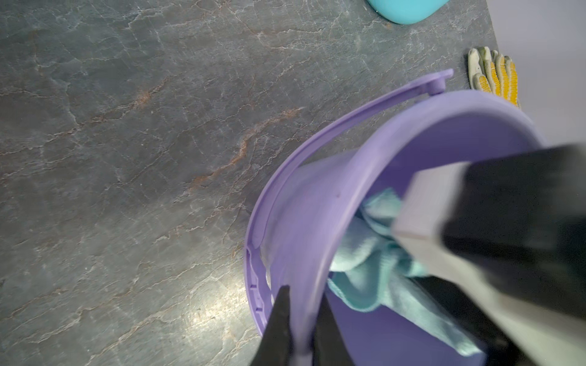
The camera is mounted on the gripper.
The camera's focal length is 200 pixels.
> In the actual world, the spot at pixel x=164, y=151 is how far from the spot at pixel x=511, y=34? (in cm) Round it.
70
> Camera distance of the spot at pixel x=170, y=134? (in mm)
228
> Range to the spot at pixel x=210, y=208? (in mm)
236
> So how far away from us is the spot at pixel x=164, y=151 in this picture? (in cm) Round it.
22
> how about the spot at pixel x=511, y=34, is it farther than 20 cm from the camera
Yes.
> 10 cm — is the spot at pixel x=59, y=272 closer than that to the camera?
No.
